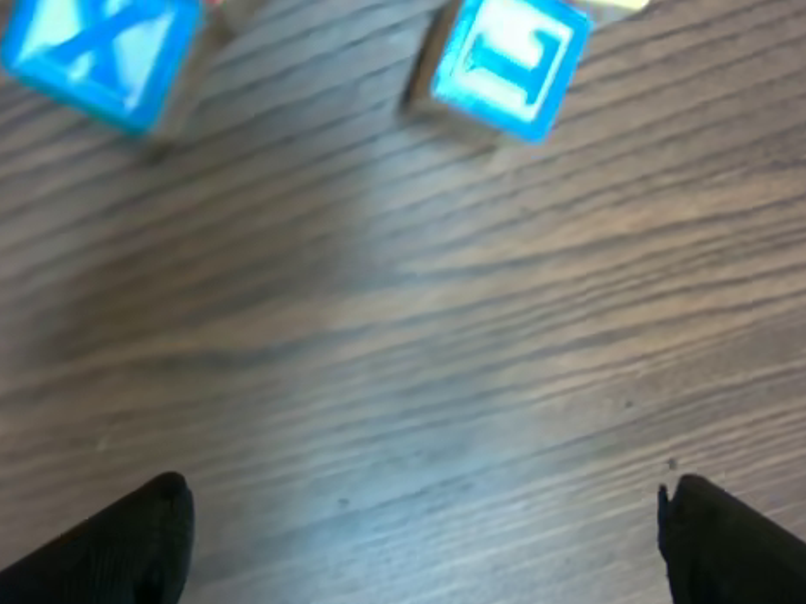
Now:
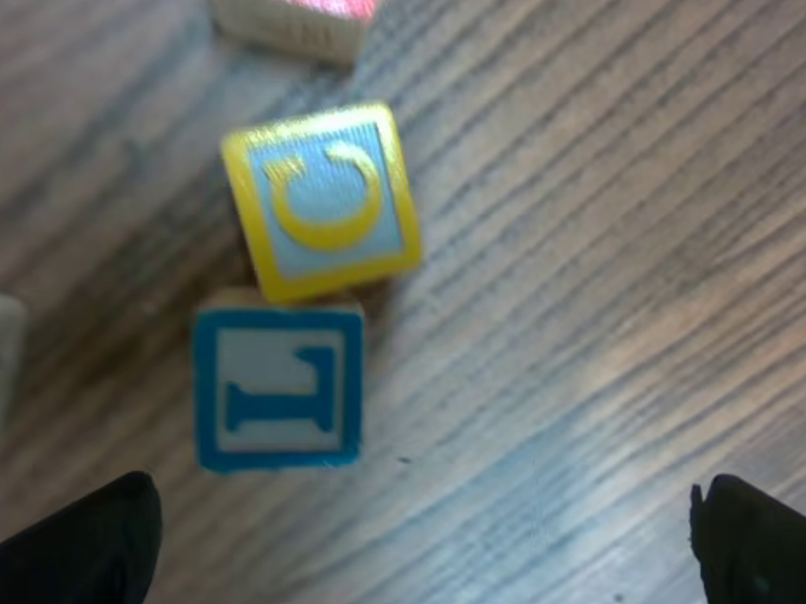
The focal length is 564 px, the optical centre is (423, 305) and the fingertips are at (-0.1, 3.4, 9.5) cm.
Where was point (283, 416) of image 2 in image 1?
[506, 76]
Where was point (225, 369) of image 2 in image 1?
[484, 19]
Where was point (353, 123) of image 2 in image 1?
out of view
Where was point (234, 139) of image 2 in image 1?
out of view
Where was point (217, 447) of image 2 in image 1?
[450, 78]
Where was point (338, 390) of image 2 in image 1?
[550, 75]
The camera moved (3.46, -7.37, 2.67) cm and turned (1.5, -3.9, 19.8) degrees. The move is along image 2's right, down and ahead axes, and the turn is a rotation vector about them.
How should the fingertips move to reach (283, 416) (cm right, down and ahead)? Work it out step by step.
Same point in image 1: (506, 76)
Lens distortion: small
Corrected for the turn = (506, 76) rotated by (-1.5, 3.9, -19.8) degrees = (464, 70)
Disparity in y = 70 - 416 = -346 px
Pixels from centre = 70 - 305 = -235 px
Depth = (focal length * move down - pixels from centre * move ahead) / disparity = (564 * (-7.37) - (-235) * 2.67) / (-346) = (-4156.68 - (-627.45)) / (-346) = -3529.23 / (-346) = 10.2 cm
Right of the camera = (x - centre x) * depth / focal length = (283 - 423) * 10.2 / 564 = -2.5 cm
Down from the camera = (y - centre y) * depth / focal length = (416 - 305) * 10.2 / 564 = 2.0 cm
Offset = (right, down, depth) - fingertips = (-2.5, 2.0, 10.2) - (-0.1, 3.4, 9.5) = (-2.4, -1.4, 0.7) cm
Between the fingers? maybe
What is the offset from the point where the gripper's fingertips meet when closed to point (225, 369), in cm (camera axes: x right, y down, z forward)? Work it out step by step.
Same point in image 1: (484, 19)
Lens distortion: small
Corrected for the turn = (484, 19) rotated by (-1.5, 3.9, -19.8) degrees = (424, 26)
Disparity in y = 26 - 369 = -343 px
Pixels from centre = 26 - 305 = -279 px
Depth = (focal length * move down - pixels from centre * move ahead) / disparity = (564 * (-7.37) - (-279) * 2.67) / (-343) = (-4156.68 - (-744.93)) / (-343) = -3411.75 / (-343) = 9.9 cm
Right of the camera = (x - centre x) * depth / focal length = (225 - 423) * 9.9 / 564 = -3.5 cm
Down from the camera = (y - centre y) * depth / focal length = (369 - 305) * 9.9 / 564 = 1.1 cm
Offset = (right, down, depth) - fingertips = (-3.5, 1.1, 9.9) - (-0.1, 3.4, 9.5) = (-3.4, -2.3, 0.4) cm
Between the fingers? maybe
